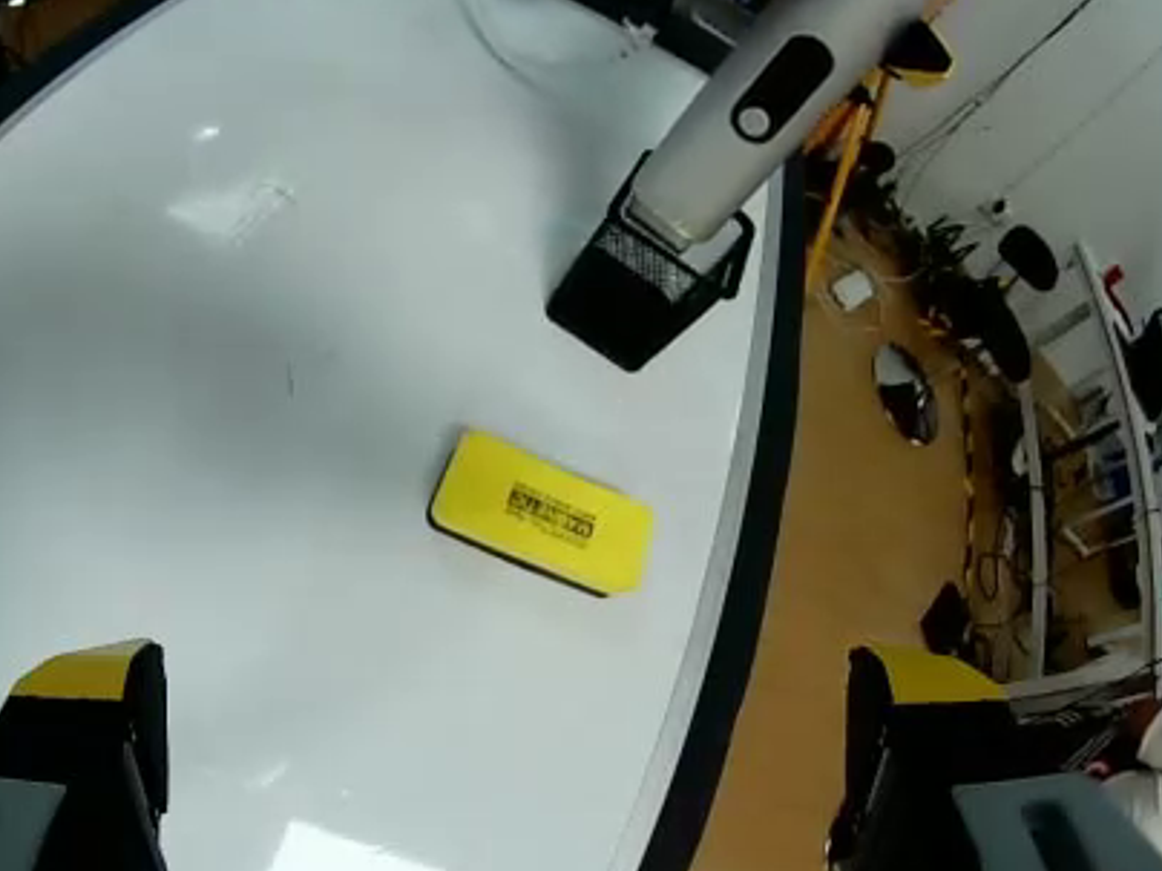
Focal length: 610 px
> Zoomed in at the top of this image and scrolling down, which of the eraser or the probe comes into view first?
The probe
> To widen the gap between the probe and the eraser by moving only the probe, should it be shoved right or left in the image?
Right
> Which of the eraser or the probe leaves more empty space between itself and the top of the image?
The eraser
> If the gripper were directly over the eraser but should be over the probe, which way should it shift to correct the error, right or left?
Right
